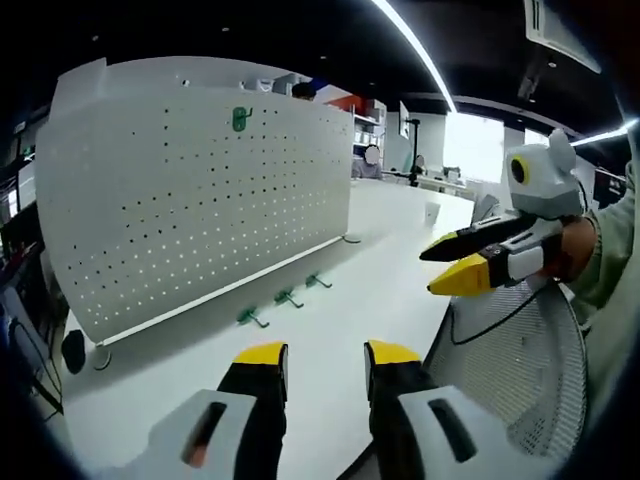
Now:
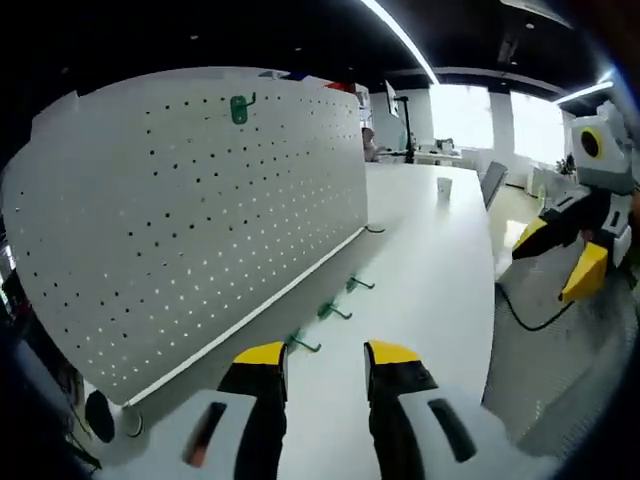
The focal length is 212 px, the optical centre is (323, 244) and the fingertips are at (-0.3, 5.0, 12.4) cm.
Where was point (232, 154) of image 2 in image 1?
[228, 155]
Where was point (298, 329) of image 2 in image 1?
[255, 307]
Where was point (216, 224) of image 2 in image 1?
[204, 210]
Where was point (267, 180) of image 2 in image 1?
[255, 180]
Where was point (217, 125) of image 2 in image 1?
[219, 129]
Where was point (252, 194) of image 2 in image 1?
[240, 190]
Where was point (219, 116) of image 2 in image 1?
[222, 122]
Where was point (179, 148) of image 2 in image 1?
[184, 144]
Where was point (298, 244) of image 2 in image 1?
[273, 239]
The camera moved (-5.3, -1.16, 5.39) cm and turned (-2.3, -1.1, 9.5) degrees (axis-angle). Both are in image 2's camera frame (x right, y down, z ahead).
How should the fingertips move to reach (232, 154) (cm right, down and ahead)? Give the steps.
Match in image 1: (228, 155)
Lens distortion: too large to triangulate
Estimated depth ≈ 24.5 cm
Right of the camera ≈ -12.1 cm
Down from the camera ≈ -12.0 cm
Offset = (right, down, depth) − fingertips = (-12.1, -12.0, 24.5) − (-0.3, 5.0, 12.4) = (-11.8, -17.0, 12.1) cm
Between the fingers? no
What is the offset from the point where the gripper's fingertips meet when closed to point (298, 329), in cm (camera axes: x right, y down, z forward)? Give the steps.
Match in image 1: (255, 307)
Lens distortion: too large to triangulate
Estimated depth ≈ 29.4 cm
Right of the camera ≈ -3.7 cm
Down from the camera ≈ 12.5 cm
Offset = (right, down, depth) − fingertips = (-3.7, 12.5, 29.4) − (-0.3, 5.0, 12.4) = (-3.4, 7.5, 17.0) cm
Between the fingers? no
